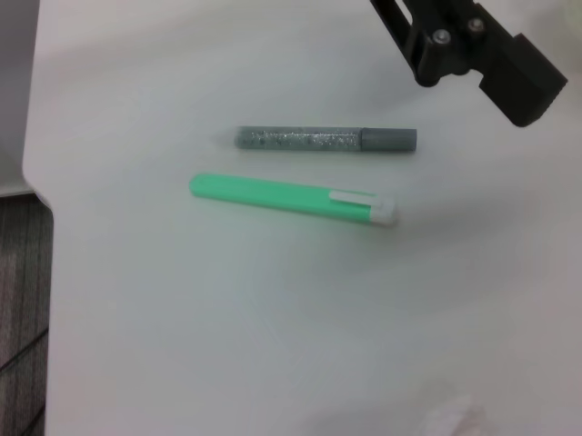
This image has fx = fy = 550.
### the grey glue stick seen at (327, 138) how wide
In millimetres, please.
15 millimetres

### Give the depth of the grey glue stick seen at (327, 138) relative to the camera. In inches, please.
13 inches

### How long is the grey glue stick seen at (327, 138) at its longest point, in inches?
4 inches

